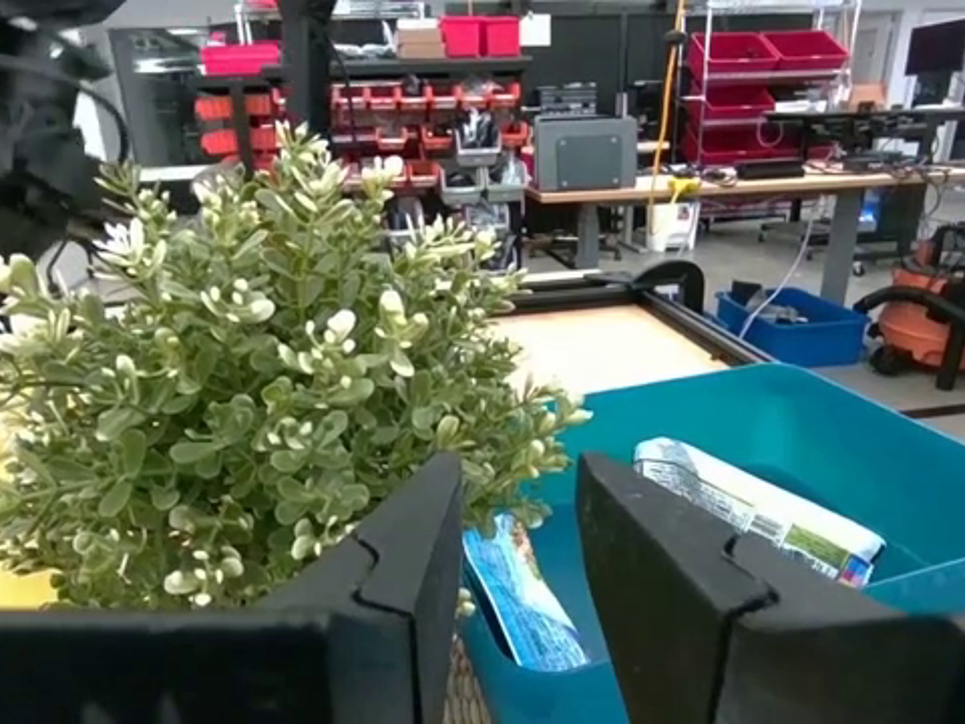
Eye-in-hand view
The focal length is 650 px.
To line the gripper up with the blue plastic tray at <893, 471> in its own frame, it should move 8.8 in to the right and 4.7 in down.
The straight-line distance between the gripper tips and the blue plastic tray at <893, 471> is 12.9 in.
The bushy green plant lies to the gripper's left.
